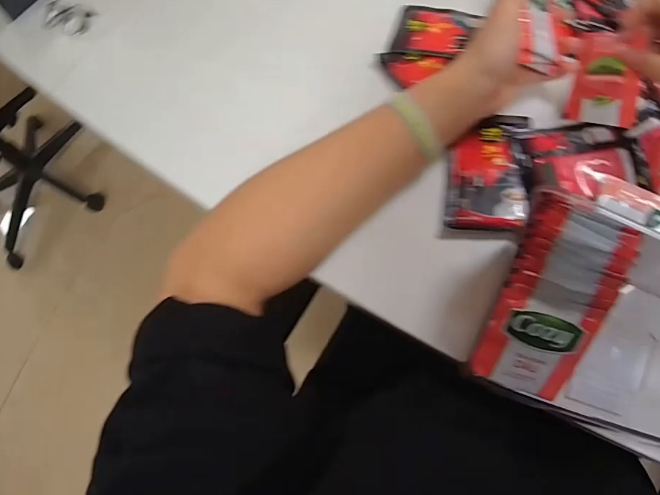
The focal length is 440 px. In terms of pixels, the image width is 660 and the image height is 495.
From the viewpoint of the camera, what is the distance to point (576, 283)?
0.710 feet

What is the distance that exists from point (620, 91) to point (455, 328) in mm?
208

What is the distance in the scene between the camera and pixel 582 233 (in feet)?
0.696

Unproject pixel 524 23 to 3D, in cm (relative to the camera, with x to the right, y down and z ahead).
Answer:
(14.1, -15.6, 26.4)

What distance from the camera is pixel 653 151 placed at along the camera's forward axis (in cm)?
27.8

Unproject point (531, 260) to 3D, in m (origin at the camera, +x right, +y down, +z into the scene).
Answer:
(0.110, 0.010, 0.224)

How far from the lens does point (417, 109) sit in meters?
0.278

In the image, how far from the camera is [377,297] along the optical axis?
29.4 cm

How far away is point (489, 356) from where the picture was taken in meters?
0.249

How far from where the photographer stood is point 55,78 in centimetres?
43.9

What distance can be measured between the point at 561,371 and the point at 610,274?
0.223ft

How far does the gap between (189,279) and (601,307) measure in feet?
0.792

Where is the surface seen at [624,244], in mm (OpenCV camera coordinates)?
(162, 3, 205)

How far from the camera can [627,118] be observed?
250mm

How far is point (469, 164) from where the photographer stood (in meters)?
0.310

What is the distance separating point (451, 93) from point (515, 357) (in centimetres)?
17.5
